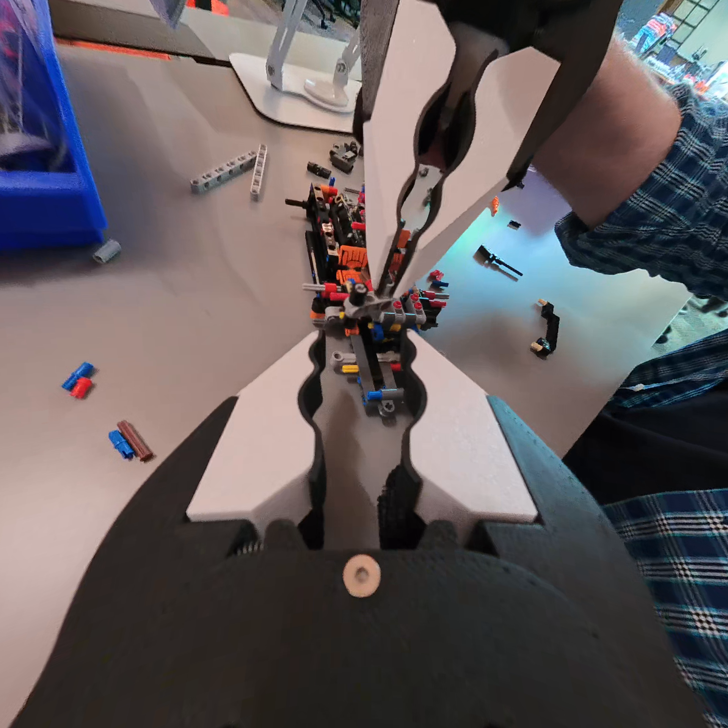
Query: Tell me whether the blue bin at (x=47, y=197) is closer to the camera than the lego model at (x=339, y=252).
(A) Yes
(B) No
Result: A
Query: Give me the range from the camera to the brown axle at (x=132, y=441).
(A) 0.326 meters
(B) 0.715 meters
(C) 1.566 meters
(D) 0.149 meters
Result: D
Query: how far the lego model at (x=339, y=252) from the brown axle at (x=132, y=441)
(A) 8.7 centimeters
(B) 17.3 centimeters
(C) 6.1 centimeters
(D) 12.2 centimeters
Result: B
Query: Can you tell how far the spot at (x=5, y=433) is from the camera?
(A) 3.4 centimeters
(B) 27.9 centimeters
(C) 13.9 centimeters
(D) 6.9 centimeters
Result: C
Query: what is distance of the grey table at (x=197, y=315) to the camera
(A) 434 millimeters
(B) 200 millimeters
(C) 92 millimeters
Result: B
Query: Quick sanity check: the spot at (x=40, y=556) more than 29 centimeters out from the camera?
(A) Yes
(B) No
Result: B
